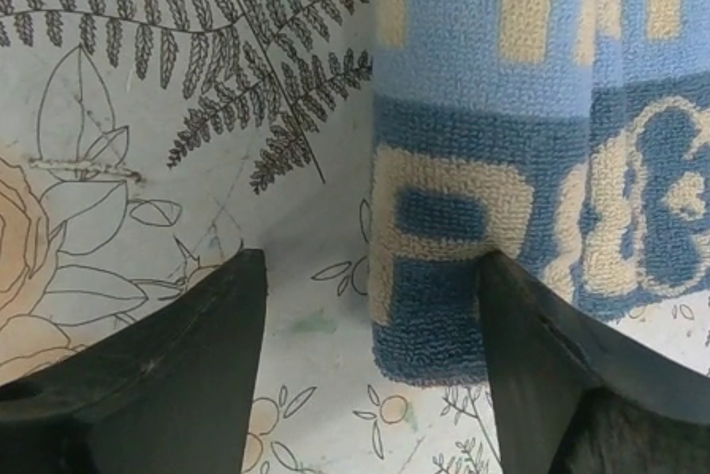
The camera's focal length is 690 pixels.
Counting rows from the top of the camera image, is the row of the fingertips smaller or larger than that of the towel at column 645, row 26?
larger

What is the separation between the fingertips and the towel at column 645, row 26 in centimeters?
9.0 centimeters

